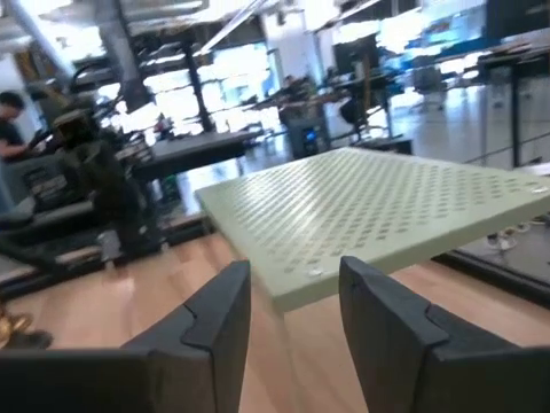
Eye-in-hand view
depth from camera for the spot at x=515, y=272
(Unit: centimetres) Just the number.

41.9

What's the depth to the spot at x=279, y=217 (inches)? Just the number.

12.7

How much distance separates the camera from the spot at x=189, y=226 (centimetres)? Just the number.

78.7

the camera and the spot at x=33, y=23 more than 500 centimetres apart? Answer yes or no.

No

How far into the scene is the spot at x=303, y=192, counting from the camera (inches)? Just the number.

15.0

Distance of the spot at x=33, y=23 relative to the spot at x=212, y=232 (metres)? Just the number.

3.787

